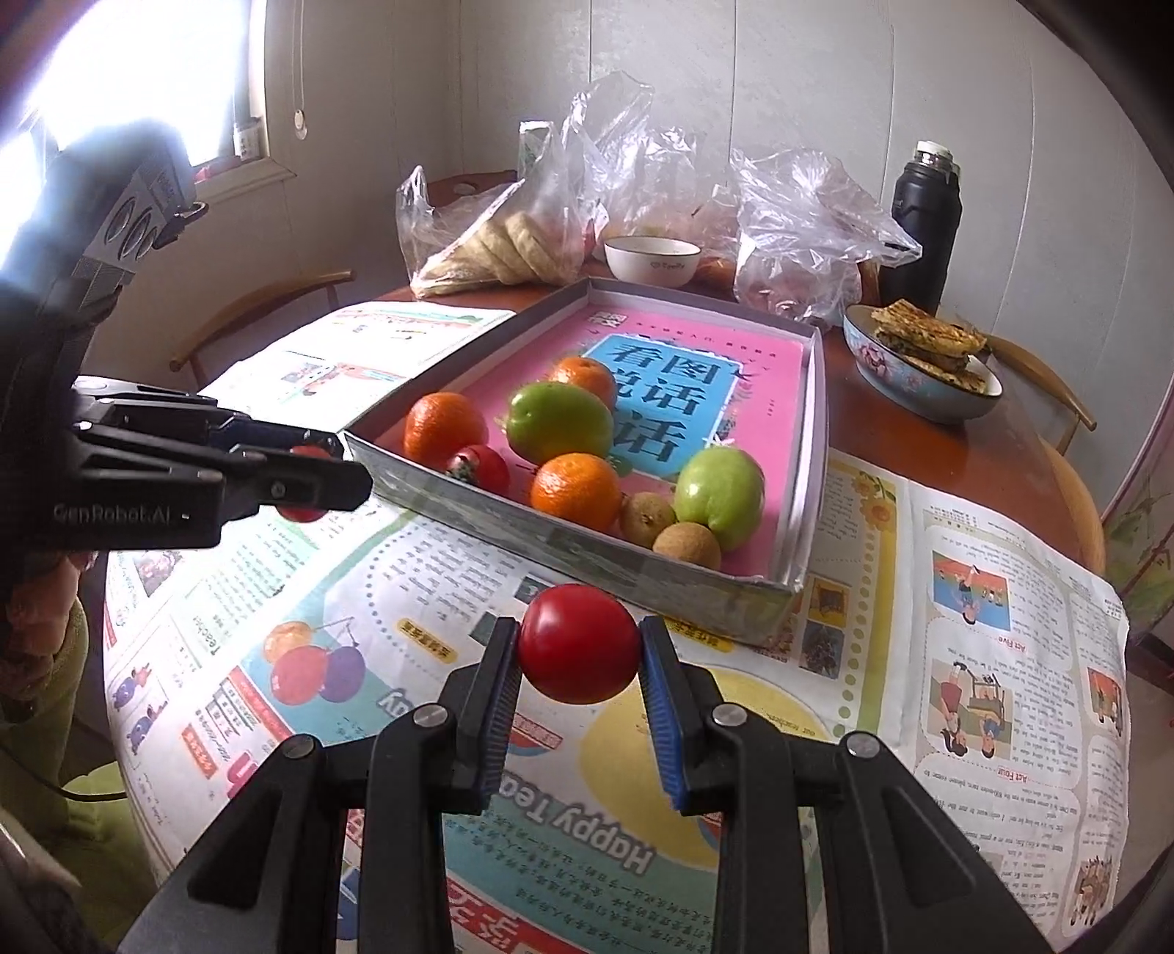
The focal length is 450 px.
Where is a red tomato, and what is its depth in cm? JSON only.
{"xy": [580, 641], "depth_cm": 10.3}
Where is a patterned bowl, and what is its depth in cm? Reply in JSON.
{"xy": [919, 392], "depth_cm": 28.9}
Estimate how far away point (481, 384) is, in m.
0.297
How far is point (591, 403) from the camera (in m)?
0.212
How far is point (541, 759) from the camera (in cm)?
13.8
